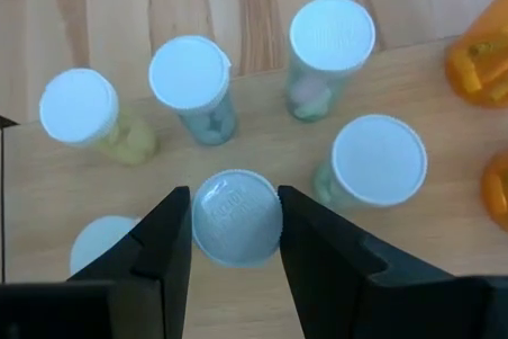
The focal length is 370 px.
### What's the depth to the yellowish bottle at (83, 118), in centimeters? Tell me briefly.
About 12.1 cm from the camera.

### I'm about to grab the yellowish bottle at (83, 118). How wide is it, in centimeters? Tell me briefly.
Maybe 2.1 cm.

